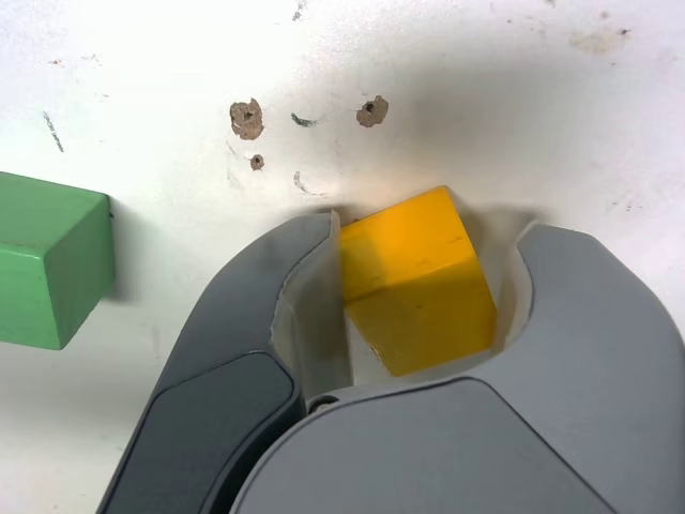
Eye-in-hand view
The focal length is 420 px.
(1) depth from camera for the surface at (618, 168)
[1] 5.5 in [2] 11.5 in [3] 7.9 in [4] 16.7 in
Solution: [1]
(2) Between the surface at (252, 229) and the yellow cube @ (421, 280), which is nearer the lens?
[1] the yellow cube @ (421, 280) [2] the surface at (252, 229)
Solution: [1]
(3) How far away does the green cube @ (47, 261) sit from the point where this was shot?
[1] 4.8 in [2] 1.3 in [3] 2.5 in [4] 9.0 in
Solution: [1]
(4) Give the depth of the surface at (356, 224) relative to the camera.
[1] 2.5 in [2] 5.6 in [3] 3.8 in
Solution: [2]
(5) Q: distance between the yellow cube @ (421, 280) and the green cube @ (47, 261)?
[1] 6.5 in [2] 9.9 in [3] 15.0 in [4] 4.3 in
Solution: [4]
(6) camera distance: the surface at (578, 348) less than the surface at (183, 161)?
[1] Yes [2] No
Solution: [1]
